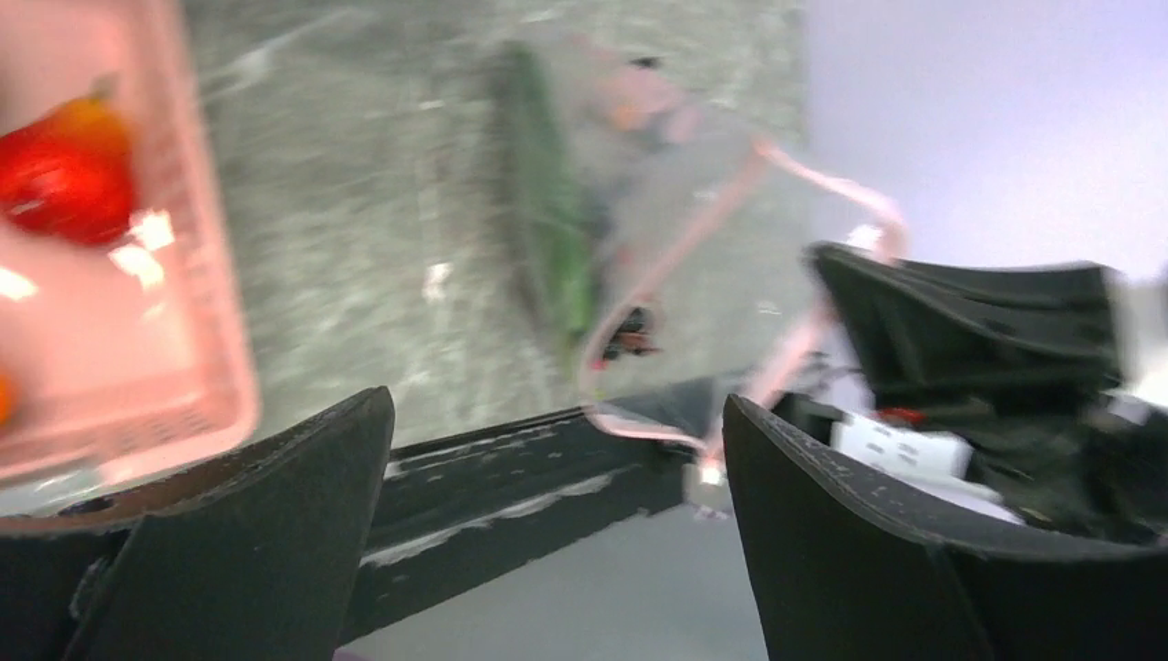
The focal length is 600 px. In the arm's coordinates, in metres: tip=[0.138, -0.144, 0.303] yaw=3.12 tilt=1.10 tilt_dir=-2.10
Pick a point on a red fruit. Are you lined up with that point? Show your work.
Red fruit: at (66, 186)
Where the gripper would land if it went straight down: (243, 362)
Offset right in the picture: about -0.086 m
Offset up in the picture: about 0.084 m
Picture right, in the arm's axes = (cos(yaw), sin(yaw)) = (cos(3.12), sin(3.12)) = (-1.000, 0.022)
Picture up, in the arm's axes = (-sin(yaw), cos(yaw)) = (-0.022, -1.000)
Move = offset right * picture right + offset up * picture up = -0.086 * (-1.000, 0.022) + 0.084 * (-0.022, -1.000) = (0.084, -0.086) m
Target = tip + move = (0.138, -0.144) + (0.084, -0.086) = (0.222, -0.230) m
Distance to move = sqrt(0.084^2 + (-0.086)^2) = 0.120 m
Lined up (within 0.02 m)? 0.120 >= 0.02, so no
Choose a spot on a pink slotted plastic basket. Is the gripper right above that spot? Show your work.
Pink slotted plastic basket: at (123, 333)
Where the gripper would land if it went straight down: (243, 362)
Offset right in the picture: about -0.059 m
Offset up in the picture: about 0.017 m
Picture right, in the arm's axes = (cos(yaw), sin(yaw)) = (cos(3.12), sin(3.12)) = (-1.000, 0.022)
Picture up, in the arm's axes = (-sin(yaw), cos(yaw)) = (-0.022, -1.000)
Move = offset right * picture right + offset up * picture up = -0.059 * (-1.000, 0.022) + 0.017 * (-0.022, -1.000) = (0.059, -0.018) m
Target = tip + move = (0.138, -0.144) + (0.059, -0.018) = (0.197, -0.162) m
Distance to move = sqrt(0.059^2 + (-0.018)^2) = 0.062 m
Lined up (within 0.02 m)? 0.062 >= 0.02, so no
